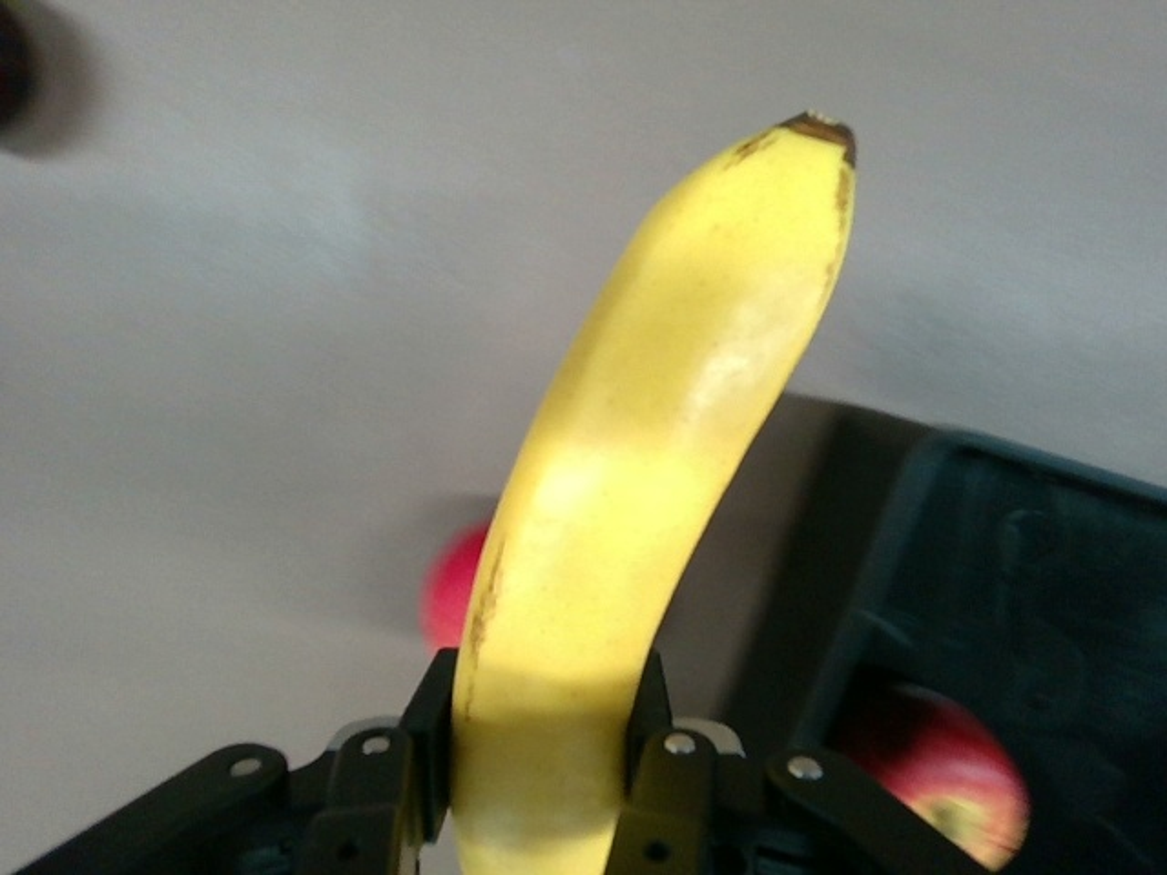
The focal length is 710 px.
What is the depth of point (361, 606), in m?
0.341
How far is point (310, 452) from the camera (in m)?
0.323
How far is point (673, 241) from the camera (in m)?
0.107
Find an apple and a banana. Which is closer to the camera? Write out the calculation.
Apple: pixel (908, 737), depth ~ 28.5 cm
Banana: pixel (702, 319), depth ~ 10.4 cm
Comparison: 10.4 < 28.5
Closer: banana
